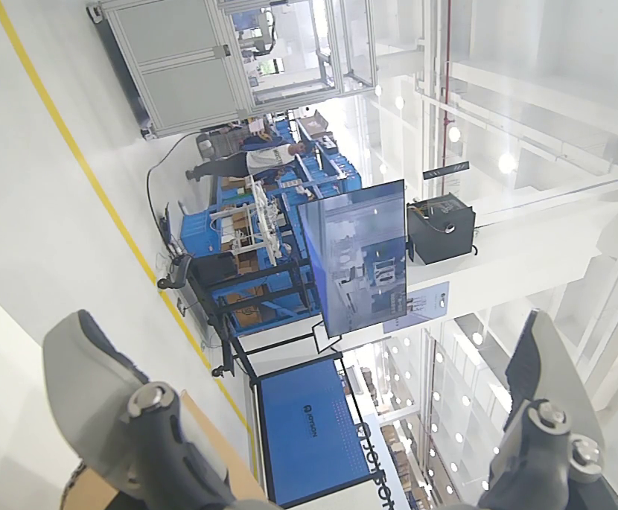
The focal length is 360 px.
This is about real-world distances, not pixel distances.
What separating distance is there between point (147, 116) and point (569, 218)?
3.89 meters

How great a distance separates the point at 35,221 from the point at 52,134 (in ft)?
1.72

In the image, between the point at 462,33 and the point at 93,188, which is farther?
the point at 462,33

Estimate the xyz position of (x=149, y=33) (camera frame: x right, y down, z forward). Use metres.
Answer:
(-1.091, -1.519, 2.692)

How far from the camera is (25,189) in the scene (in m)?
1.46

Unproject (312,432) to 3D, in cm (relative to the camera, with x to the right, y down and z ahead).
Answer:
(1.7, 151.3, 290.5)

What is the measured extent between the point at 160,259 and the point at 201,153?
100.30 inches

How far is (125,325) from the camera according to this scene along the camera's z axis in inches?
72.37

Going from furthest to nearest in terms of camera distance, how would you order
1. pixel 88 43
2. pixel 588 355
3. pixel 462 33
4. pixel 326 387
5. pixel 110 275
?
pixel 462 33 > pixel 588 355 > pixel 326 387 > pixel 88 43 > pixel 110 275

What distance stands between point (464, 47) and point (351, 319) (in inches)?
227.82

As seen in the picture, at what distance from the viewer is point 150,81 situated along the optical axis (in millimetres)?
2829

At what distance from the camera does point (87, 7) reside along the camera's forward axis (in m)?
2.57

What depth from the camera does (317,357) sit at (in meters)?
3.38

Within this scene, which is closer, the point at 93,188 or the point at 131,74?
the point at 93,188

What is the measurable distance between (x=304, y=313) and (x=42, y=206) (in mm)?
1885

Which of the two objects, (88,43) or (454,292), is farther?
(454,292)

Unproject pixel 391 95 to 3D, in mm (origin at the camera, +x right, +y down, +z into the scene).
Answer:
(1643, -3172, 7285)

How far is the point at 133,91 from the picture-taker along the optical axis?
3.02 metres

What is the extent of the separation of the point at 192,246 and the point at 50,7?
1.61 meters

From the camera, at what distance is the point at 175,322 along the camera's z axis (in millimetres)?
2445

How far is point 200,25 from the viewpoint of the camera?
8.926 ft

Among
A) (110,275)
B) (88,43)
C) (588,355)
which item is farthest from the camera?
(588,355)

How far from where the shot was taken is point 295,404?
313.8 cm
